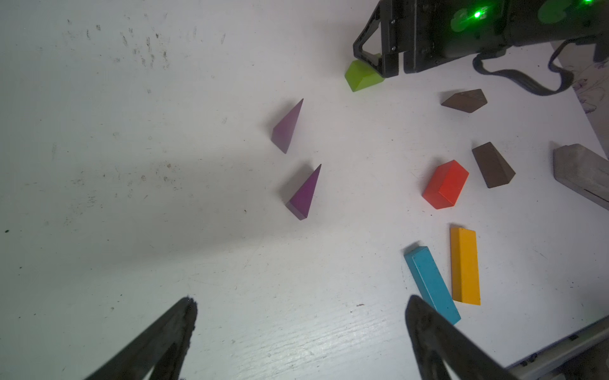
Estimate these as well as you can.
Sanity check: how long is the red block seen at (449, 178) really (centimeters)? 6.6 centimeters.
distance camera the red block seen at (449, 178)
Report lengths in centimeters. Roughly 29.2 centimeters.
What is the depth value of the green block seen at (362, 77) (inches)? Approximately 11.9 inches.
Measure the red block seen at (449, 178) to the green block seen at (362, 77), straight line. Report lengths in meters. Estimated: 0.178 meters.
